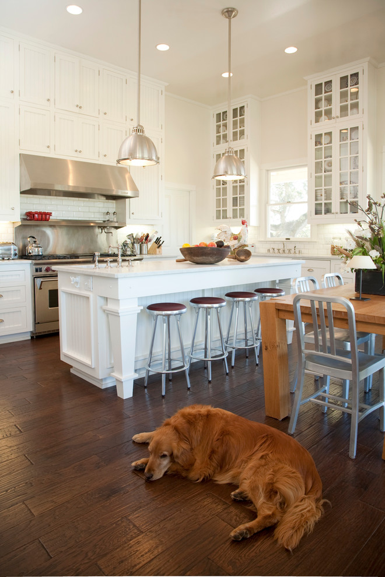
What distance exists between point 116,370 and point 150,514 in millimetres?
1403

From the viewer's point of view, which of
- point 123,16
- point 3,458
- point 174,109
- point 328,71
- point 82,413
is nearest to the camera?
point 3,458

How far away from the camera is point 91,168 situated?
219 inches

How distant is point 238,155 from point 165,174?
1460 mm

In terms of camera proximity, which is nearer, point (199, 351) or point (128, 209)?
point (199, 351)

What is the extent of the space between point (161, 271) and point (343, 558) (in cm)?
216

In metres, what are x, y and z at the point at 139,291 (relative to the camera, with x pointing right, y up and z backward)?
(-0.40, -0.02, -2.98)

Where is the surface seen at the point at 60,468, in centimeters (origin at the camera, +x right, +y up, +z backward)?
(-67, -92, -203)

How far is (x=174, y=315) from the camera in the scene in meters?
3.43

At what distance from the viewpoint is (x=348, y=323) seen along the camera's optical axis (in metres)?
2.14

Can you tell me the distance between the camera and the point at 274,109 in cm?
706

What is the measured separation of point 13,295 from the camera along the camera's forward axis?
4.71 meters

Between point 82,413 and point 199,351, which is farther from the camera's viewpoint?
point 199,351

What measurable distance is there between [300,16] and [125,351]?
4.18 metres

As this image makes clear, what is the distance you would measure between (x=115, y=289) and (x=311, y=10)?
3.82 metres

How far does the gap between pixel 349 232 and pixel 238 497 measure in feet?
6.41

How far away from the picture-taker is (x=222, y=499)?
1790mm

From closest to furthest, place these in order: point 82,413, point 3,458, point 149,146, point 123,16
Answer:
1. point 3,458
2. point 82,413
3. point 149,146
4. point 123,16

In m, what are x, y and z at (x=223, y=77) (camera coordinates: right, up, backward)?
(0.48, 3.30, -6.19)

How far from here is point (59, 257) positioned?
5.19 metres

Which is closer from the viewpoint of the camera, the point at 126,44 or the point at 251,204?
the point at 126,44

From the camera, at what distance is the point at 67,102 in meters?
5.35

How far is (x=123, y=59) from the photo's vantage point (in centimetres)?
561
